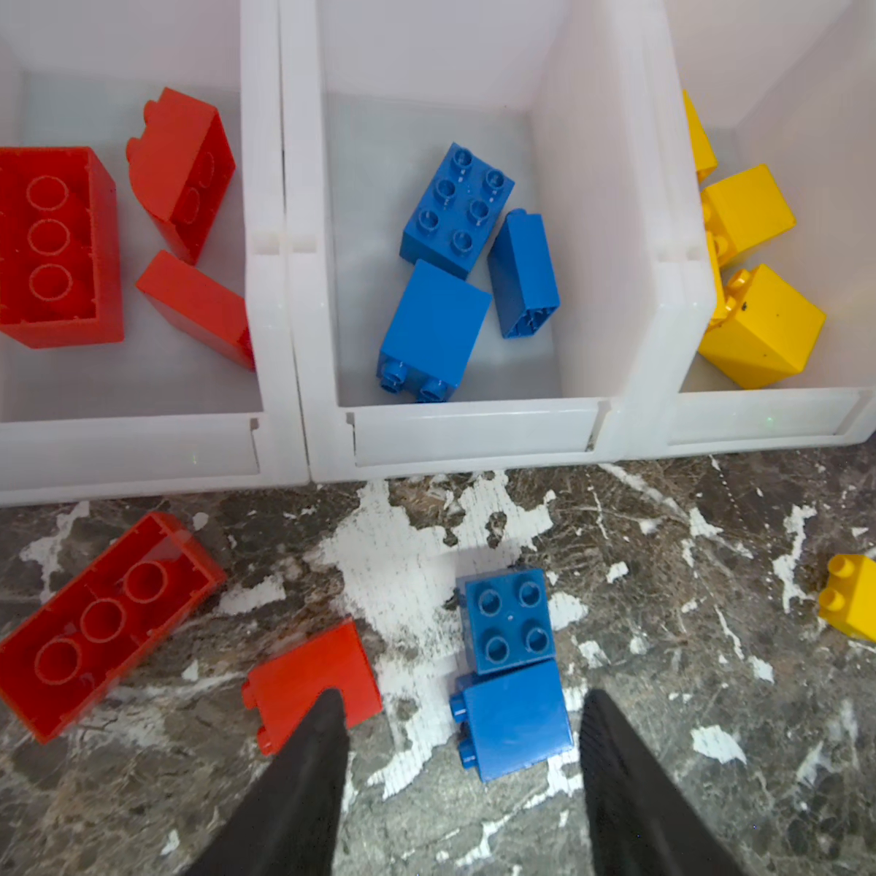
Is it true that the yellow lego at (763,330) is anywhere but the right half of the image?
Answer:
no
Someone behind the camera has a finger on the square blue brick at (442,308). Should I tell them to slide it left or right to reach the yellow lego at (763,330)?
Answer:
right
